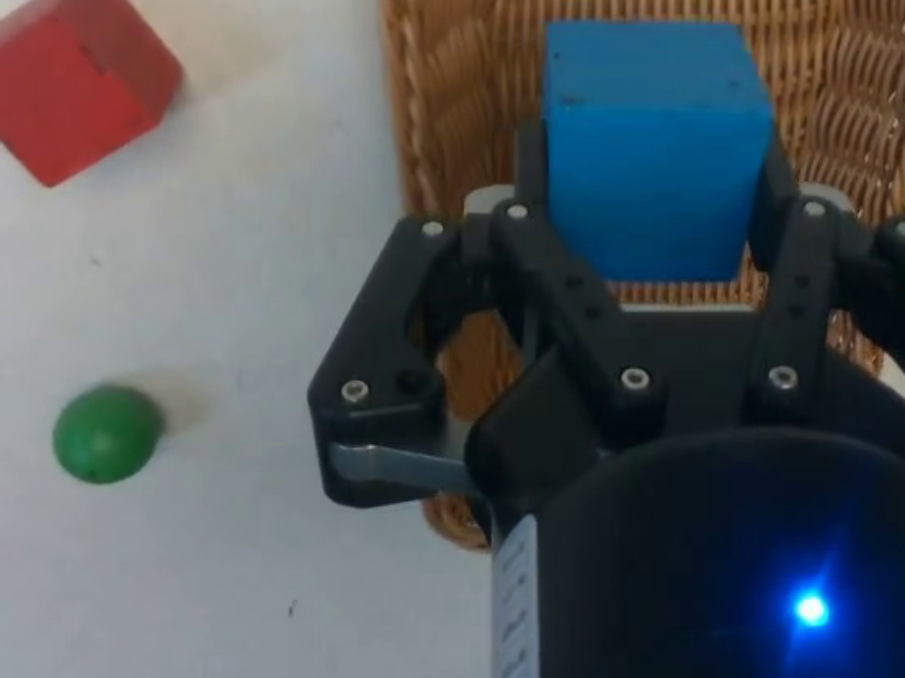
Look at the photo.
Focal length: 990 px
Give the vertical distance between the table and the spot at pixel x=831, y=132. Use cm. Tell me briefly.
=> Its height is 2.6 centimeters.
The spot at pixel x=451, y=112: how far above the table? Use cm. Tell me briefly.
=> Its height is 4.2 centimeters.
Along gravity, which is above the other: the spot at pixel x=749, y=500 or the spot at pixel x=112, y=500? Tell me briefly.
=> The spot at pixel x=749, y=500 is higher.
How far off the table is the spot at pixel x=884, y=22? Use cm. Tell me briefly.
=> Its height is 3.4 centimeters.
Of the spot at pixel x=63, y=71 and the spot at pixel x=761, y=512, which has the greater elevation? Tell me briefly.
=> It's the spot at pixel x=761, y=512.
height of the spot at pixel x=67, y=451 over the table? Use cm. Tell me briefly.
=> Its height is 3.8 centimeters.
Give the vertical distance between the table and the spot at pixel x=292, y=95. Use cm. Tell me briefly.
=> Its height is 0.0 centimeters.
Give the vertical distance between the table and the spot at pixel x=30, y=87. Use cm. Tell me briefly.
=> It's 5.0 centimeters up.
